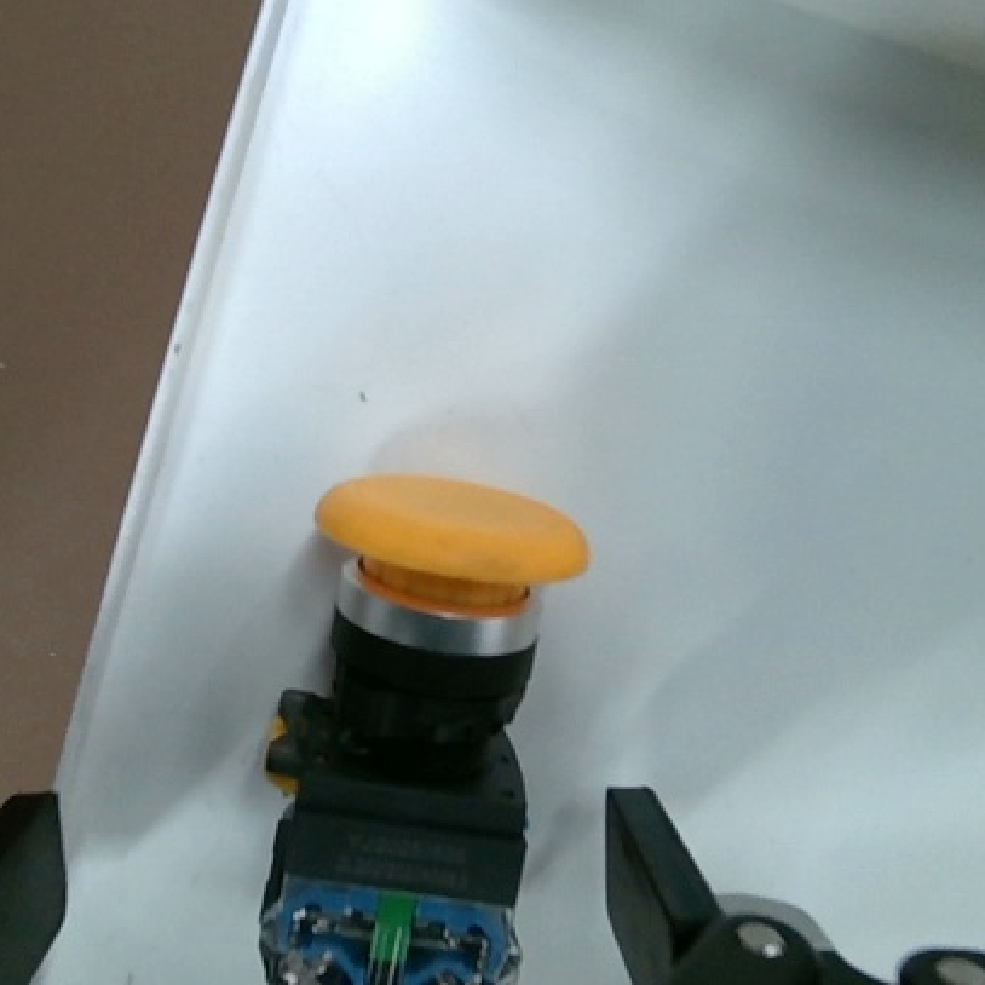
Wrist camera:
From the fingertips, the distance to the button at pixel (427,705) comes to 1.9 inches.
